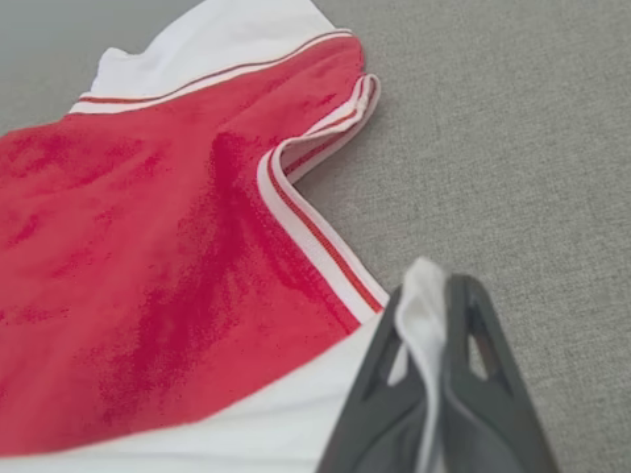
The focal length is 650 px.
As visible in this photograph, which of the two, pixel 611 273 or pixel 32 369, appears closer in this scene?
pixel 611 273

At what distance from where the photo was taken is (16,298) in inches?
12.07

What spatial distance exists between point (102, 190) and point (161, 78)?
0.081m

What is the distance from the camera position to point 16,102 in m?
0.459

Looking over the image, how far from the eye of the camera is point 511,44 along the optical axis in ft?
0.968

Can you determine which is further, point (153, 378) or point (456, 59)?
point (456, 59)

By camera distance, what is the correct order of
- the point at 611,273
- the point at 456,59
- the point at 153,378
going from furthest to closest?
the point at 456,59
the point at 153,378
the point at 611,273

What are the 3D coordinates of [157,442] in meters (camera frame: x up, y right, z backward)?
(-0.062, -0.047, -0.206)

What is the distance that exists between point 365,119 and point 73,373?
6.09 inches

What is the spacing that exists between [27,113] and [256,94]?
0.604ft

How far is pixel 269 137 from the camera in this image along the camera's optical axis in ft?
0.933

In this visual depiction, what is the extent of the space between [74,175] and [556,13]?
25.0cm

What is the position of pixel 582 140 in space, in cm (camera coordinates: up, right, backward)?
(3.8, 10.5, -24.4)

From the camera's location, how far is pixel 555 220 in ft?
0.744

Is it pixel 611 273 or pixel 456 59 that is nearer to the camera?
pixel 611 273

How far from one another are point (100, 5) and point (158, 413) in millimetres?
655

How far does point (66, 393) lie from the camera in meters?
0.246

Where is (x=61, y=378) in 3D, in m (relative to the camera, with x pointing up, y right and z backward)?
(-0.051, -0.089, -0.249)

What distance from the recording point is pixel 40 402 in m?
0.249

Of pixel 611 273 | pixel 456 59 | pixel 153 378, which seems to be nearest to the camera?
pixel 611 273

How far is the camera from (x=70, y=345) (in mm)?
258

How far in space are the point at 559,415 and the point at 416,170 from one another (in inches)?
4.67

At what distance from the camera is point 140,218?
1.001 feet
